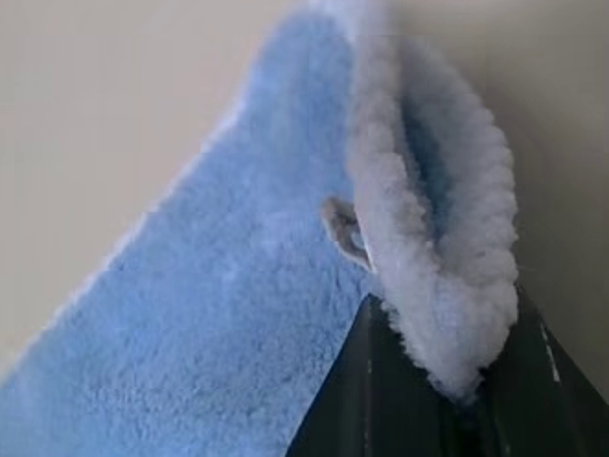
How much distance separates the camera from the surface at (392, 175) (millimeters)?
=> 75
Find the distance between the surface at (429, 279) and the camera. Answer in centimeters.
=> 6.9
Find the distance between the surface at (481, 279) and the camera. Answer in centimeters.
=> 7.1
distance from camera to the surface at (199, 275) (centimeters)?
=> 12.1
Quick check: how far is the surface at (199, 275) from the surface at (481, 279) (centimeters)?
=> 6.1
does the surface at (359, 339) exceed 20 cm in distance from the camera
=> Nope.
